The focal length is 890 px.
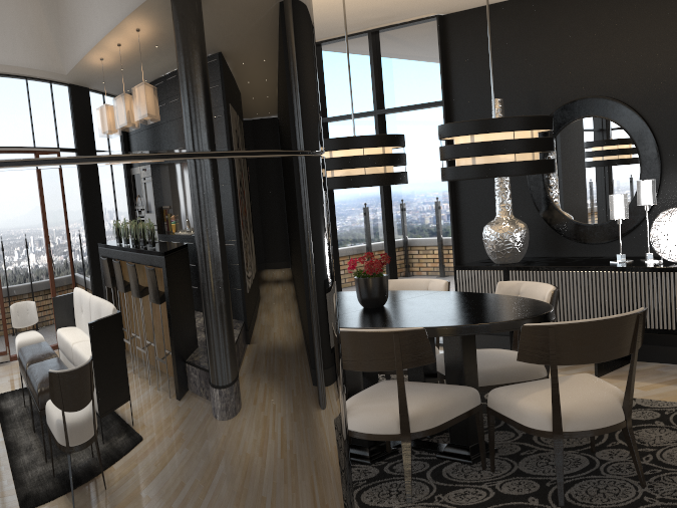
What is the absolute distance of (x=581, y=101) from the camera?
6.40 m

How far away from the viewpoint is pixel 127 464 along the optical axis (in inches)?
39.0

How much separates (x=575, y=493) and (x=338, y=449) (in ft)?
9.29

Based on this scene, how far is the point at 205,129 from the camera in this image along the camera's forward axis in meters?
1.06

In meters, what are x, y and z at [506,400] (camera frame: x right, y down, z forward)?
(0.77, 0.67, 3.98)

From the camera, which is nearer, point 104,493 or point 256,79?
point 104,493

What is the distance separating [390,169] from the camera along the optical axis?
4690 mm

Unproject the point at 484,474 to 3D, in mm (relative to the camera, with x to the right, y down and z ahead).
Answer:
(697, 1049, 4153)

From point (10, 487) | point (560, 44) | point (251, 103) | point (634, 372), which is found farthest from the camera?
point (560, 44)

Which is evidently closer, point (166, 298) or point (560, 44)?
point (166, 298)

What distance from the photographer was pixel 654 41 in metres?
6.01

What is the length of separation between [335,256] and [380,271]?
365cm

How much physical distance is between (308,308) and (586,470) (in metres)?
3.24

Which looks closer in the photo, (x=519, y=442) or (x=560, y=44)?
(x=519, y=442)

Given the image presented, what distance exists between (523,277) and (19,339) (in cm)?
556

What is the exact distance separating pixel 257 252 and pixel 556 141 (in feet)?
19.0

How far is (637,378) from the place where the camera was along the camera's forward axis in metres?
5.80

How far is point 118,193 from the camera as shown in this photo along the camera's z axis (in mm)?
981

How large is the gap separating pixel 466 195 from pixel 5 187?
255 inches

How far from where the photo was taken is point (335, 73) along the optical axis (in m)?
8.07

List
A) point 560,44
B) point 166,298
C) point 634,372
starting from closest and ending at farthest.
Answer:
point 166,298 → point 634,372 → point 560,44

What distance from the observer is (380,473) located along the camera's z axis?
4.32 m

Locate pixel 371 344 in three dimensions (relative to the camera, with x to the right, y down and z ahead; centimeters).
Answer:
(14, 40, 385)
